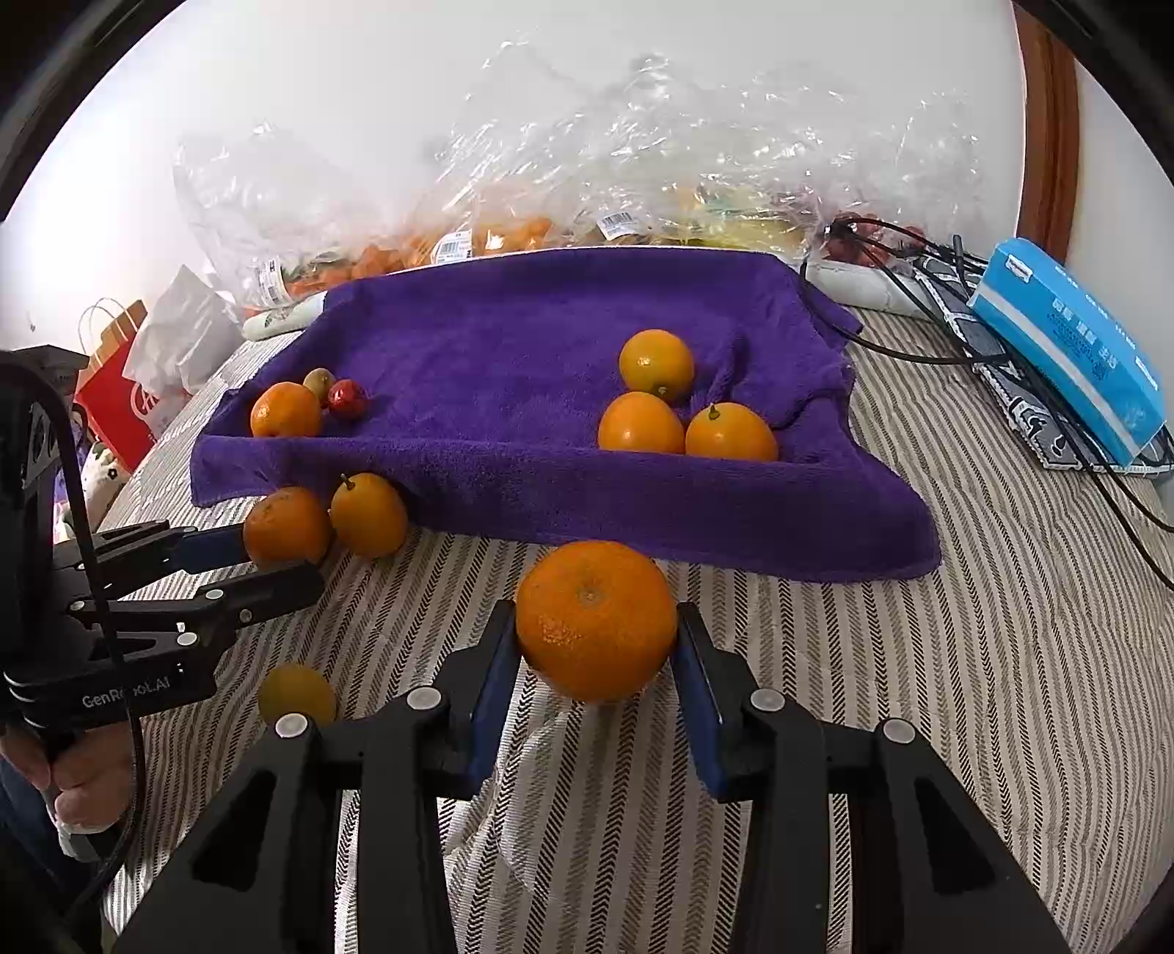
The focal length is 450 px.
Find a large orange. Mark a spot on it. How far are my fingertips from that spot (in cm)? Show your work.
Where the fingertips would meet: at (599, 623), depth ≈ 12.9 cm
Large orange: at (596, 610), depth ≈ 9.9 cm
Forward = object depth - fingertip depth = 9.9 - 12.9 = -3.0 cm
Right of the fingertips ≈ -0.1 cm
Down from the fingertips ≈ -1.2 cm
Straight-line distance = √(forward² + right² + down²) = √((-3.0)² + (-0.1)² + (-1.2)²) = 3.2 cm
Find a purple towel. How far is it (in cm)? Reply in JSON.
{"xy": [486, 372], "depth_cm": 24.4}
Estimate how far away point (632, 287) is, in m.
0.278
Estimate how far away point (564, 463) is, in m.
0.142
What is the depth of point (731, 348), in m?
0.215
